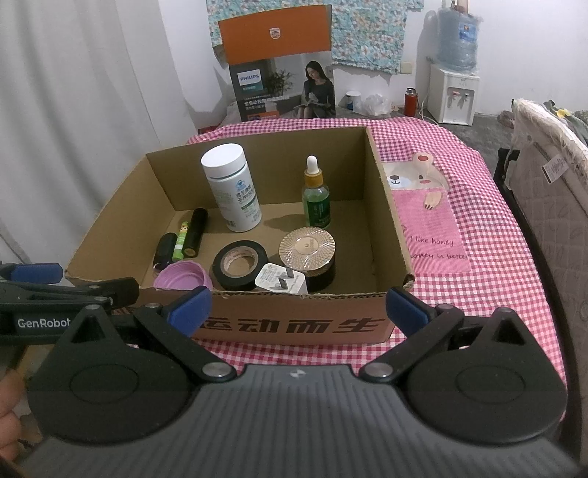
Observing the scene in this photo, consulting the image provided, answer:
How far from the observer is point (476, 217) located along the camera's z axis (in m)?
0.353

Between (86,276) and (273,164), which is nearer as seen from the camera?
(86,276)

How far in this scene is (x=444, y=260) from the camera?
31.8 cm

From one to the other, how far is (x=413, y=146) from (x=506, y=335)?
0.480m

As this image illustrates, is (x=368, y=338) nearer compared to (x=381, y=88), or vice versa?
(x=368, y=338)

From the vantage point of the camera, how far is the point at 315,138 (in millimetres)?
333

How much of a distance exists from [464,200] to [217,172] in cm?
36.2

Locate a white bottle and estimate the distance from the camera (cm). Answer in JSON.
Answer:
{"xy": [232, 191], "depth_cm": 32.8}

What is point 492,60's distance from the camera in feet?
4.466

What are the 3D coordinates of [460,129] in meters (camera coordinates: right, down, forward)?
(1.181, -0.755, 1.670)

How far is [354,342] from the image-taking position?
0.821 ft

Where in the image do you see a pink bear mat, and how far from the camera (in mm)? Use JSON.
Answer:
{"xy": [426, 221], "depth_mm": 371}

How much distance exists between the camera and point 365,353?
24.6 centimetres

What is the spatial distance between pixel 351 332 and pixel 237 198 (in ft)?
0.685

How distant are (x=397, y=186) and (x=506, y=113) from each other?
6.825 feet

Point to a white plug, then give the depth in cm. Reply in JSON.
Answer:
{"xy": [281, 281], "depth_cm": 26.9}

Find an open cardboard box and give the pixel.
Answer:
(386, 206)

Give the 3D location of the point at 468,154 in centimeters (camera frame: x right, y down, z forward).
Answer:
(33.8, -15.6, 46.2)

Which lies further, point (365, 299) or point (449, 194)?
point (449, 194)

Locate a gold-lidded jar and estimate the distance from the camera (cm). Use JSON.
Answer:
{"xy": [308, 250], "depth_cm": 29.0}

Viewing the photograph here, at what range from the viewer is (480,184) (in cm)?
39.5

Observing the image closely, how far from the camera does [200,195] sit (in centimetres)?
40.3

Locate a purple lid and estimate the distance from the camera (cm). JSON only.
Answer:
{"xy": [184, 276], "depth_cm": 31.3}
